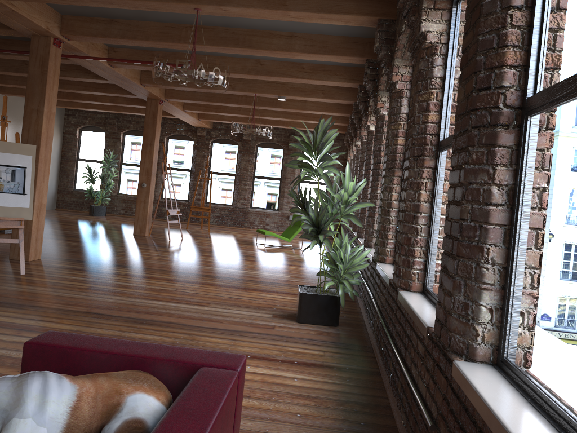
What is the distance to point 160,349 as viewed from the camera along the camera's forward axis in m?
2.01

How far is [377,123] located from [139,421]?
5417 mm

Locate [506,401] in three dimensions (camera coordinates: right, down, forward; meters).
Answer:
(0.69, 0.66, 1.59)

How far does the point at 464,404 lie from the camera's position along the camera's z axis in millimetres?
1812

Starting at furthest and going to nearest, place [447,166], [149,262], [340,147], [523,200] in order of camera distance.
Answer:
[340,147]
[149,262]
[447,166]
[523,200]

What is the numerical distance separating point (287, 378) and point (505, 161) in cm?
224

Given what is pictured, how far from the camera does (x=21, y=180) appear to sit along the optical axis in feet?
20.0

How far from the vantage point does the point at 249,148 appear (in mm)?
15866

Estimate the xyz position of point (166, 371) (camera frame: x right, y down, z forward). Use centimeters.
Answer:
(-47, 68, 191)

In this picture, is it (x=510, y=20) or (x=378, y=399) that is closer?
(x=510, y=20)

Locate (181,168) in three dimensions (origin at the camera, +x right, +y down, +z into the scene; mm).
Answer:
(-3480, -818, 16268)

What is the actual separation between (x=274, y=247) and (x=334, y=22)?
23.0ft

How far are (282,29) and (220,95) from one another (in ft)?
15.8

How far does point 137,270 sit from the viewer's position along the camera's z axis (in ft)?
22.7

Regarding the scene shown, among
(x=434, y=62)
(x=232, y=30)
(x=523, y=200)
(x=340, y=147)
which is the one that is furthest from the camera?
(x=340, y=147)

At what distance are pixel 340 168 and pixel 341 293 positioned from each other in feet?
36.2

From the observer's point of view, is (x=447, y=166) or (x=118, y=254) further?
(x=118, y=254)

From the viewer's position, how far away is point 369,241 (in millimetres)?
6394

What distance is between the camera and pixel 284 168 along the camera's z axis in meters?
15.9

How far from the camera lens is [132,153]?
16.4m

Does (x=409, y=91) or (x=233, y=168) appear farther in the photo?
(x=233, y=168)

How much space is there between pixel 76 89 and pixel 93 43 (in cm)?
402

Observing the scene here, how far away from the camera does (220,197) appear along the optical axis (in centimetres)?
1613
